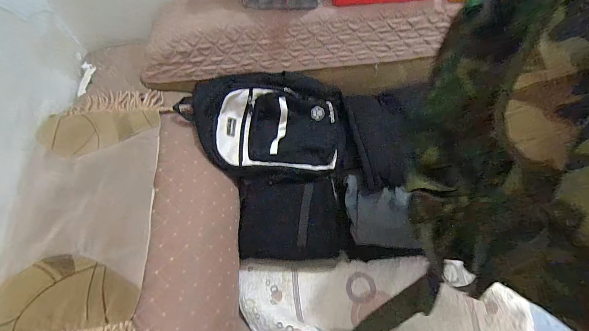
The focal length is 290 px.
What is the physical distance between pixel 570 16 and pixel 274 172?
68.2cm

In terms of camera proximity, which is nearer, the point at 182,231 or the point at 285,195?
the point at 182,231

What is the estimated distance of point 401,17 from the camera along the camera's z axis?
827mm

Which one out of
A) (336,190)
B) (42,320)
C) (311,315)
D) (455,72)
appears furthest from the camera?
(336,190)

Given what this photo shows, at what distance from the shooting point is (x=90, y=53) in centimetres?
105.0

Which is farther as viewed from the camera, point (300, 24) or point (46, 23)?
point (46, 23)

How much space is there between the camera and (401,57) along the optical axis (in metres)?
0.898

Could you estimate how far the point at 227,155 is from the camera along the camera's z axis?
0.844 meters

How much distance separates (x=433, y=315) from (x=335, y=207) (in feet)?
1.291

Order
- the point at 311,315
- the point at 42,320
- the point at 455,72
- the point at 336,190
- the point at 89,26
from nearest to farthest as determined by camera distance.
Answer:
the point at 455,72, the point at 42,320, the point at 311,315, the point at 336,190, the point at 89,26

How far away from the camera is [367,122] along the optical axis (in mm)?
898

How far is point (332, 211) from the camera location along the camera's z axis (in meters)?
0.862

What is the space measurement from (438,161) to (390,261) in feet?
1.414

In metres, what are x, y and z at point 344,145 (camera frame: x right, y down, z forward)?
(0.155, -0.062, 0.877)

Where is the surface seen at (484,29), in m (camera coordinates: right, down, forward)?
(0.267, -0.191, 0.400)

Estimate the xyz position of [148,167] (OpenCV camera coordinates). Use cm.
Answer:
(-38.9, 0.6, 75.9)

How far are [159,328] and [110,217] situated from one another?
0.277 meters

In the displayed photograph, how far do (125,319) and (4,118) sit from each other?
0.634m

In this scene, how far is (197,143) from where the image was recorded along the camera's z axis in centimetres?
83.6

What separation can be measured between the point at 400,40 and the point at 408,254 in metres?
0.641

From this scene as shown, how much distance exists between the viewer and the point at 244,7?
78.6 centimetres

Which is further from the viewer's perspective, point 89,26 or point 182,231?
point 89,26

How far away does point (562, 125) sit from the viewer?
0.323 metres
